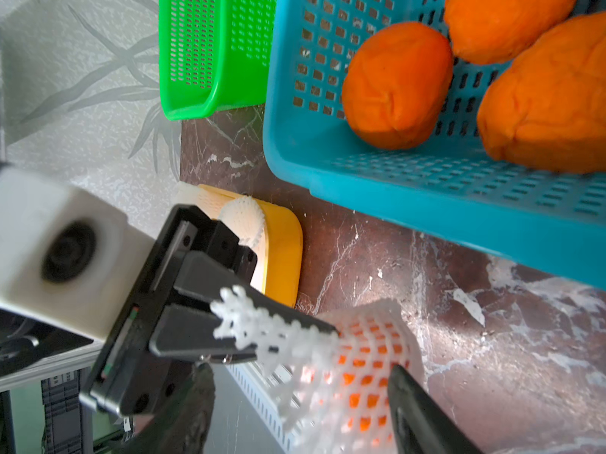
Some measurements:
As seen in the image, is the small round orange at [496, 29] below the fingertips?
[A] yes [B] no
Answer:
[B] no
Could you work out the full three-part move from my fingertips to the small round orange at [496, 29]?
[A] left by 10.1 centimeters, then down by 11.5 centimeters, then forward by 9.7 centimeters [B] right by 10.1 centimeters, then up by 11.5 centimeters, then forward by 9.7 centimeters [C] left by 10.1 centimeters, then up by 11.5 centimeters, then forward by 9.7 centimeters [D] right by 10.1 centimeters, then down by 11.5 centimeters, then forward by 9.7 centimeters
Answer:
[B] right by 10.1 centimeters, then up by 11.5 centimeters, then forward by 9.7 centimeters
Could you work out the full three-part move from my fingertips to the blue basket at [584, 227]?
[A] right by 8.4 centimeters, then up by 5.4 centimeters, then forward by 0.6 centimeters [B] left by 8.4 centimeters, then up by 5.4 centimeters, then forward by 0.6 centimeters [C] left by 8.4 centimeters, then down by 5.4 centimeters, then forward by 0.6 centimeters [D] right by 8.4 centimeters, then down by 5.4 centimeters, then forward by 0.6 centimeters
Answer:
[A] right by 8.4 centimeters, then up by 5.4 centimeters, then forward by 0.6 centimeters
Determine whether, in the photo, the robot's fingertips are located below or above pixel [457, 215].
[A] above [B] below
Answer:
[B] below
